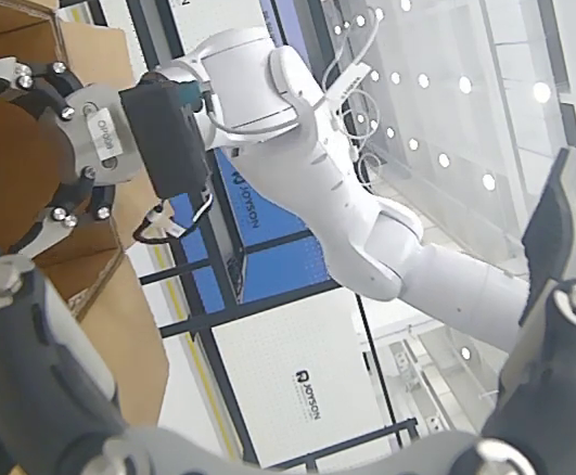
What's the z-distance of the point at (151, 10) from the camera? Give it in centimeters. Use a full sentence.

In camera coordinates, the point at (151, 10) has a depth of 105.0 cm.

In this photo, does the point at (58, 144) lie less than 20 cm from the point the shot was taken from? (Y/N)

N

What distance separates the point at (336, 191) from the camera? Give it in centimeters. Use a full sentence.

From the viewpoint of this photo, the point at (336, 191) is 51.5 cm away.

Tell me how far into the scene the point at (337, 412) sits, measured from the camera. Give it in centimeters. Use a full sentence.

The point at (337, 412) sits 354.2 cm from the camera.

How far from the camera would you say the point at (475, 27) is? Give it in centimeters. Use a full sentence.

The z-distance from the camera to the point at (475, 27) is 531.1 cm.

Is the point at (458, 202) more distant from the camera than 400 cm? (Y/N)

Y

